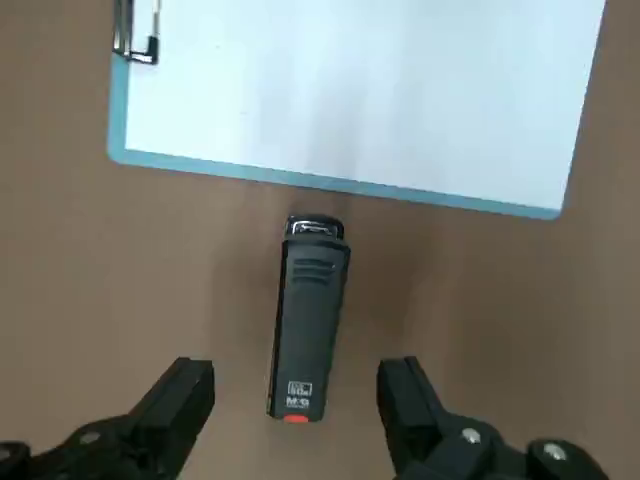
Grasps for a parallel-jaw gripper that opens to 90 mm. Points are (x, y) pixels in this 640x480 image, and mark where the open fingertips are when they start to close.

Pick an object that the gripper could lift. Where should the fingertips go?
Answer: [[257, 320], [352, 329]]

